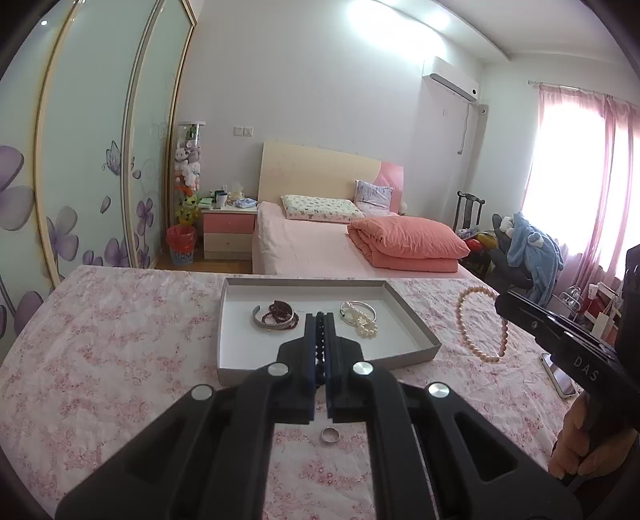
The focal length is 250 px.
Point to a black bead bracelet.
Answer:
[319, 344]

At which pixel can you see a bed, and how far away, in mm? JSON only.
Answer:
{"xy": [320, 240], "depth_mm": 1606}

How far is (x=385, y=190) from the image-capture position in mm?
2349

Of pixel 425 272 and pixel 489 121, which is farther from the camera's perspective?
pixel 489 121

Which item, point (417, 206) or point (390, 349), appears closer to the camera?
point (390, 349)

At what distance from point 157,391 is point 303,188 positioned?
217.7 centimetres

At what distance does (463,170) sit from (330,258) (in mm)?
2571

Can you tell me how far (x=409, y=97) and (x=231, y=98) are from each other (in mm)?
1827

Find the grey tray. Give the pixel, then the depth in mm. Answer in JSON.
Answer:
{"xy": [235, 324], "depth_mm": 360}

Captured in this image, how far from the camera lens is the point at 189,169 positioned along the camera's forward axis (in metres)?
1.741

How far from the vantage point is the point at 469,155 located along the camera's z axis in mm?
2621

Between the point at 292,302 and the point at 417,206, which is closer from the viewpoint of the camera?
the point at 292,302

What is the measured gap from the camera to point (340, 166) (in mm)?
2234

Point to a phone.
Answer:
[559, 378]

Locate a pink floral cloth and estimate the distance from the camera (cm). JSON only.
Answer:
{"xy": [120, 360], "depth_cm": 23.2}

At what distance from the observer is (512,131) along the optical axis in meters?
1.929

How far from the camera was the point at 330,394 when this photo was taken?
0.073m

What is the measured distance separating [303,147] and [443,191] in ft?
6.099

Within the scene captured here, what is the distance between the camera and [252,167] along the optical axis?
2.085 metres

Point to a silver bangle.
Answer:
(362, 316)

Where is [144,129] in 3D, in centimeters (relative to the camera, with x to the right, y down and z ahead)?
(-118.7, -89.1, 117.1)

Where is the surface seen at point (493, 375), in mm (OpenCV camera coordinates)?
(307, 202, 317)

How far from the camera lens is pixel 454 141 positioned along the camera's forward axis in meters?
2.485
